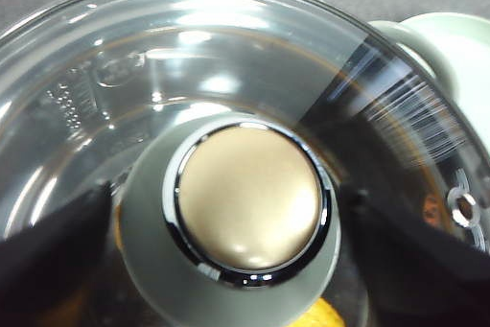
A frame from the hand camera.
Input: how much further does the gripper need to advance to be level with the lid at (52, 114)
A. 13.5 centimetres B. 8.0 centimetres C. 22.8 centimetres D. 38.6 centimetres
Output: B
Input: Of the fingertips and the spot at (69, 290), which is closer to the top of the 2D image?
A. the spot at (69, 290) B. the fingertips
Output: B
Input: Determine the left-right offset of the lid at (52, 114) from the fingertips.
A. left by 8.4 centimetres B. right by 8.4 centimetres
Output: A
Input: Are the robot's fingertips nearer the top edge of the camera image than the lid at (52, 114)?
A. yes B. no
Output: B
